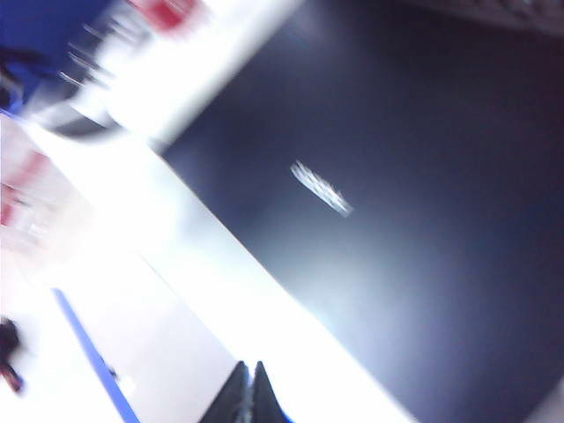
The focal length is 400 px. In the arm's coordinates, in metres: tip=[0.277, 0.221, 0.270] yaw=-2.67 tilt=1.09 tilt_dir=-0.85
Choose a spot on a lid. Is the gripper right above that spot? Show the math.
Lid: at (414, 203)
Spot straight below the gripper: (395, 401)
Gap right in the picture ≈ 0.027 m
Gap up in the picture ≈ 0.114 m
Picture right, in the arm's axes = (cos(yaw), sin(yaw)) = (cos(-2.67), sin(-2.67)) = (-0.891, -0.454)
Picture up, in the arm's axes = (-sin(yaw), cos(yaw)) = (0.454, -0.891)
Move = gap right · picture right + gap up · picture up = 0.027 · (-0.891, -0.454) + 0.114 · (0.454, -0.891) = (0.028, -0.114) m
Target = tip + move = (0.277, 0.221) + (0.028, -0.114) = (0.305, 0.107) m
Distance to move = √(0.028² + (-0.114)²) = 0.117 m
Lined up (within 0.02 m)? 0.117 ≥ 0.02, so no
